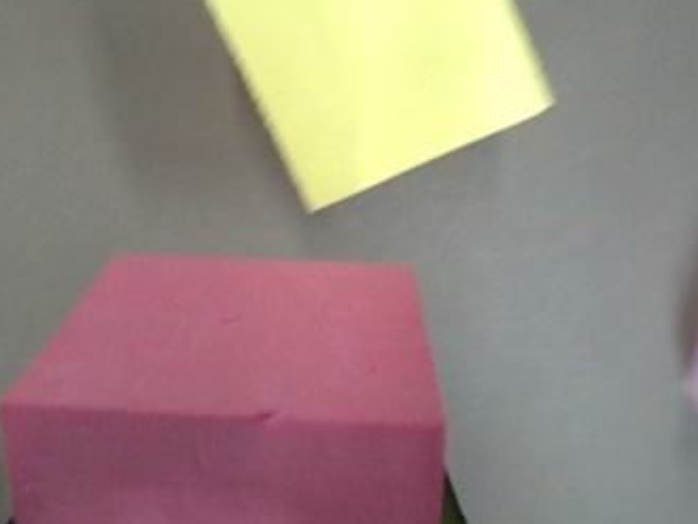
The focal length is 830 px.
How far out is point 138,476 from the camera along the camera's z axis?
0.112 metres

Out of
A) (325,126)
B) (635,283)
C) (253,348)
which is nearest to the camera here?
(253,348)

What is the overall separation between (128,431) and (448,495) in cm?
5.7

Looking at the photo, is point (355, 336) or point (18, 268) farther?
point (18, 268)

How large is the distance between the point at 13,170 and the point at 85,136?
0.092ft

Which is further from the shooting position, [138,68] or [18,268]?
[18,268]

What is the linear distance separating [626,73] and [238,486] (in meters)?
0.190

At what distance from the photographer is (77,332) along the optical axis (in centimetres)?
12.8

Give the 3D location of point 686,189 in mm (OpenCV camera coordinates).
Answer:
(105, -23, 261)

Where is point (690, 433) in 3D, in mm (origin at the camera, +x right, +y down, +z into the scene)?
(117, 59, 294)

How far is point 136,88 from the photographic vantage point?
252 millimetres

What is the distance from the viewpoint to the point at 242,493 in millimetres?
112

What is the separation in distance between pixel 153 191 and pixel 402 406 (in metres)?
0.174

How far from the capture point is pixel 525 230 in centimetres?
26.8

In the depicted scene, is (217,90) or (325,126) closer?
(325,126)

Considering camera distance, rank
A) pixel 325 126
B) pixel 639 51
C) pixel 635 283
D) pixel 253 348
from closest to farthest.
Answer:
1. pixel 253 348
2. pixel 325 126
3. pixel 639 51
4. pixel 635 283

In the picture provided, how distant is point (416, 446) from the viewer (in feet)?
0.356

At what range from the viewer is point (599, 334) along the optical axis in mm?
280

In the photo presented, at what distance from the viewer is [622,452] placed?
11.70 inches

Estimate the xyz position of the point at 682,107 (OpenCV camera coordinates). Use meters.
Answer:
(0.101, -0.047, 0.252)

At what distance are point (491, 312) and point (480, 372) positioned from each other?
0.022 meters

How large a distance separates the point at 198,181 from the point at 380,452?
17.1 centimetres

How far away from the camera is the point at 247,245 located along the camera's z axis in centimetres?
27.1
